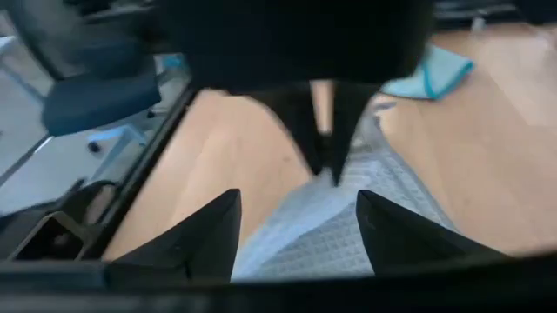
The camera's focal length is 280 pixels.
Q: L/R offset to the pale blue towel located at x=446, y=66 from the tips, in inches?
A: Right: 7.5 in
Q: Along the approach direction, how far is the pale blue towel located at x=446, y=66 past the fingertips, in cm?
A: About 25.8 cm
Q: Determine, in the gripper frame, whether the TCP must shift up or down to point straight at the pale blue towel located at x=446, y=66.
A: Up
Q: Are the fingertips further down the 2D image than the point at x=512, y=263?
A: No
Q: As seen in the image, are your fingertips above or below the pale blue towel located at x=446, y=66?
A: Below
